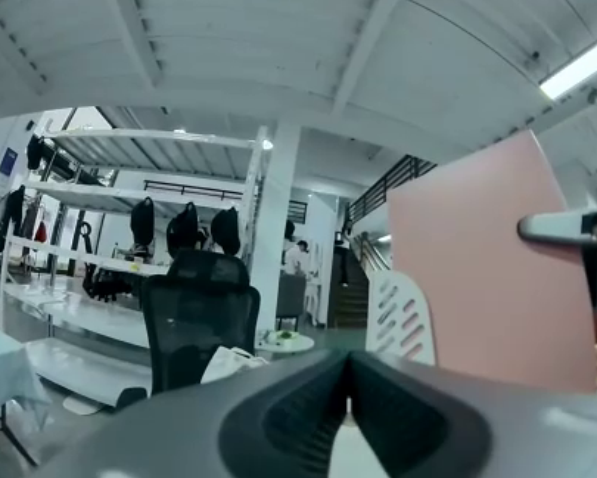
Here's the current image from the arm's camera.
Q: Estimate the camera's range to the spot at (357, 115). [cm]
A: Approx. 208.0 centimeters
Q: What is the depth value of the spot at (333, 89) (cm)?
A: Approx. 193.1 centimeters
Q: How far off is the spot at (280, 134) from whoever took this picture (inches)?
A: Approx. 76.9 inches
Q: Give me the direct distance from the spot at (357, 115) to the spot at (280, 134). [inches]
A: Approx. 33.0 inches
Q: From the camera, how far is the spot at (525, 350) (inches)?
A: Approx. 5.3 inches
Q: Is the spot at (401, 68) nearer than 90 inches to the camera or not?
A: Yes
